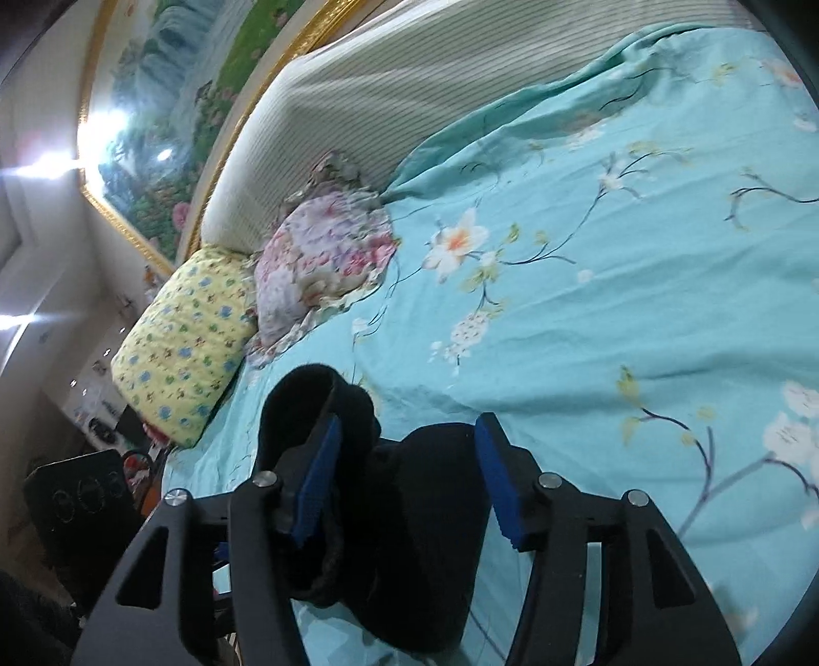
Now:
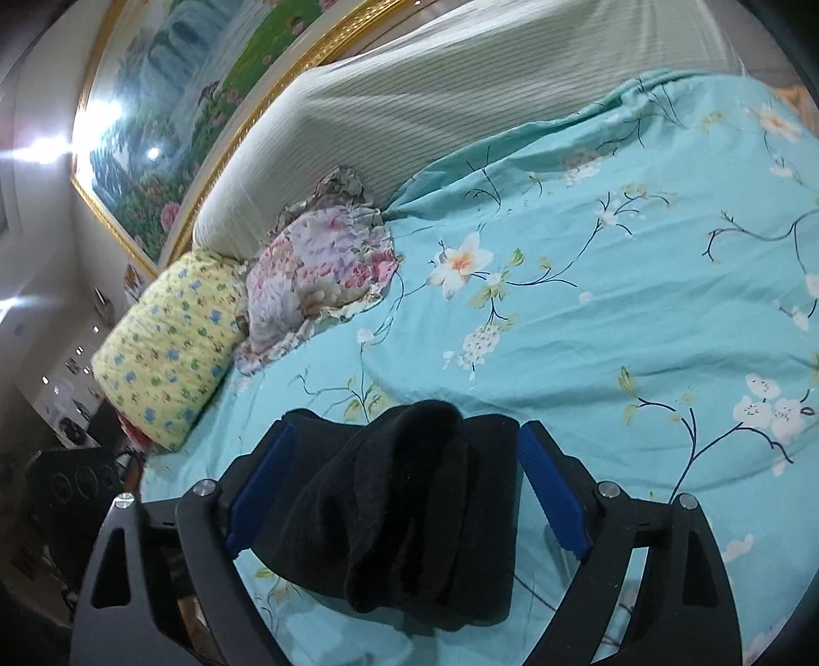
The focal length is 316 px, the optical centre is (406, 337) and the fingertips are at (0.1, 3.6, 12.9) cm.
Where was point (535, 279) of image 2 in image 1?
[530, 257]
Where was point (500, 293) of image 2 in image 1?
[492, 275]
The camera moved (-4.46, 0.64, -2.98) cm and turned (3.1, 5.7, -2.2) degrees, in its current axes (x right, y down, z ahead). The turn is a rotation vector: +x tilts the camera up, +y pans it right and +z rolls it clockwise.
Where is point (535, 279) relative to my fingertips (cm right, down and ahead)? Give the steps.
Same point in image 1: (530, 257)
Lens distortion: small
With the camera's turn undone = (530, 257) rotated by (-3.1, -5.7, 2.2) degrees = (496, 281)
Disparity in x = 496 - 535 = -39 px
Pixels from centre = 496 - 406 = 90 px
Depth = (focal length * move right - pixels from centre * move ahead) / disparity = (316 * (-4.46) - 90 * (-2.98)) / (-39) = (-1409.36 - (-268.2)) / (-39) = -1141.16 / (-39) = 29.3 cm
Right of the camera ≈ 12.9 cm
Down from the camera ≈ -5.7 cm
From the fingertips = (right, down, depth) - fingertips = (12.9, -5.7, 29.3) - (0.1, 3.6, 12.9) = (12.8, -9.3, 16.4) cm
Between the fingers? no
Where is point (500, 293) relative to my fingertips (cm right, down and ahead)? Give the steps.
Same point in image 1: (492, 275)
Lens distortion: small
With the camera's turn undone = (492, 275) rotated by (-3.1, -5.7, 2.2) degrees = (460, 296)
Disparity in x = 460 - 500 = -40 px
Pixels from centre = 460 - 406 = 54 px
Depth = (focal length * move right - pixels from centre * move ahead) / disparity = (316 * (-4.46) - 54 * (-2.98)) / (-40) = (-1409.36 - (-160.92)) / (-40) = -1248.44 / (-40) = 31.2 cm
Right of the camera ≈ 9.7 cm
Down from the camera ≈ -4.5 cm
From the fingertips = (right, down, depth) - fingertips = (9.7, -4.5, 31.2) - (0.1, 3.6, 12.9) = (9.6, -8.1, 18.3) cm
Between the fingers? no
